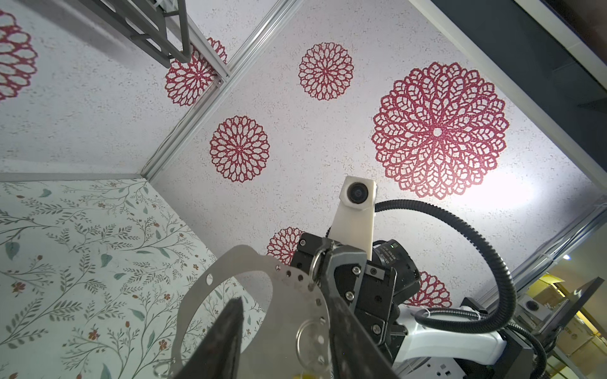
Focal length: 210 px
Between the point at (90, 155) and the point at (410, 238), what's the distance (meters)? 0.921 meters or so.
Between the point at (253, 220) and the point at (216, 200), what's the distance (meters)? 0.146 meters or so.
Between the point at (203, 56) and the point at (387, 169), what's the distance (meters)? 0.603 meters or so.
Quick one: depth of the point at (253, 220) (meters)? Roughly 0.730 meters.
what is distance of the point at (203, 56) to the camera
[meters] Close to 0.551 meters.
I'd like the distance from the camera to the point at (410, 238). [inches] I'd estimate 26.4 inches.
